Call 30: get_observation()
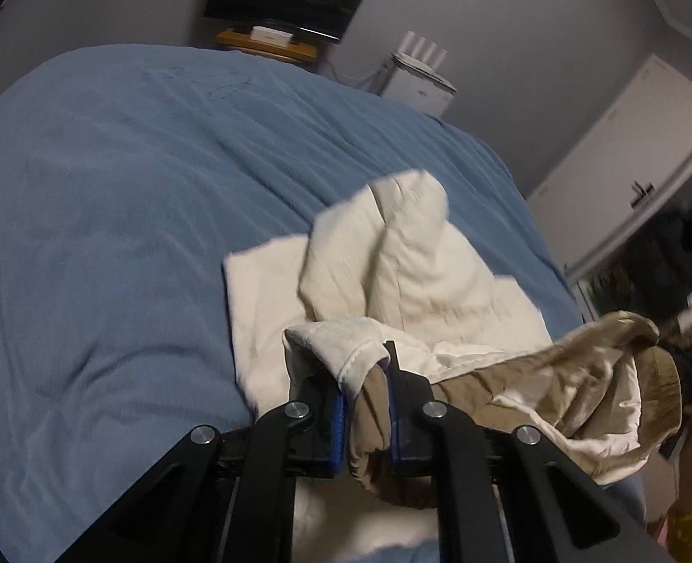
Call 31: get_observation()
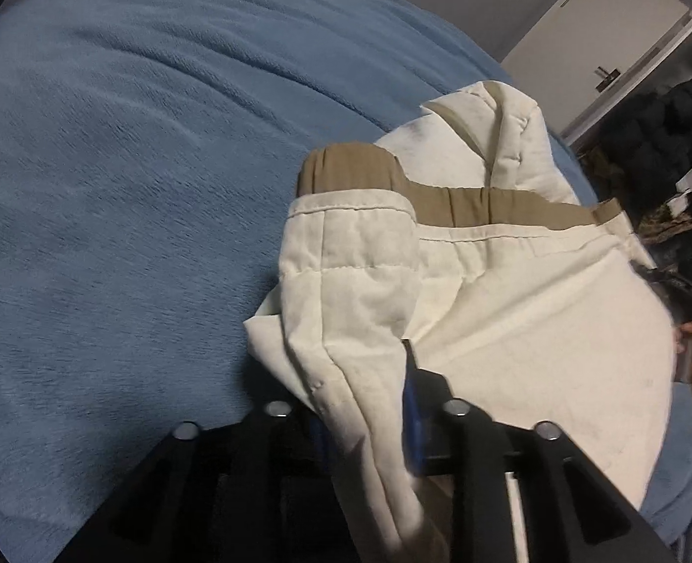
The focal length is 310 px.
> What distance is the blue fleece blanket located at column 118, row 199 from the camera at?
125 millimeters
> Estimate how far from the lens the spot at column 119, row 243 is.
119 millimeters
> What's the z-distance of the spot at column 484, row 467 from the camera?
55 millimeters
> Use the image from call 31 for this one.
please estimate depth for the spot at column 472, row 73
428 millimeters
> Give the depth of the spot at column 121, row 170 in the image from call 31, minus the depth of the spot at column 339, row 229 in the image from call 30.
-243 millimeters
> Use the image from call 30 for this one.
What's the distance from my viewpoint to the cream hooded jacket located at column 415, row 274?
348 millimeters
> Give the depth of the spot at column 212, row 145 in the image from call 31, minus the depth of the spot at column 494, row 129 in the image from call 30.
-1494 millimeters
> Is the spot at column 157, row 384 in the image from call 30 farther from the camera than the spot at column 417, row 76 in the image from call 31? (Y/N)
N
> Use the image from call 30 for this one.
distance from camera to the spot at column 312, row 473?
62 millimeters
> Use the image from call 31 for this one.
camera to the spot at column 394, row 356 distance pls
95 millimeters
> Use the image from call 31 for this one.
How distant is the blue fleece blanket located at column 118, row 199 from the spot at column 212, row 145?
72 millimeters
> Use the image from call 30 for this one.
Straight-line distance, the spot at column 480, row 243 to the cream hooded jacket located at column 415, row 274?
299 millimeters
